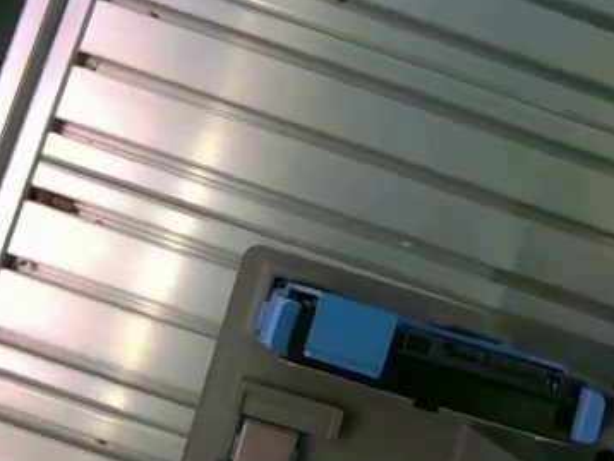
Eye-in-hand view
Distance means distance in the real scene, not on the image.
A straight line from the spot at (30, 7) to the spot at (604, 143) would be 335 millimetres long.
Measured point to point, the spot at (228, 213) and the spot at (367, 389) are 123 millimetres apart.
The distance of the spot at (215, 259) from the spot at (96, 299) is about 69 millimetres.
In camera coordinates, the spot at (96, 299) has a depth of 372 millimetres.
The camera's distance to the spot at (215, 259) comes out to 378 millimetres.
Measured from the camera, the spot at (367, 389) is 368 millimetres away.
The distance from the camera to the spot at (604, 143) is 395 millimetres.
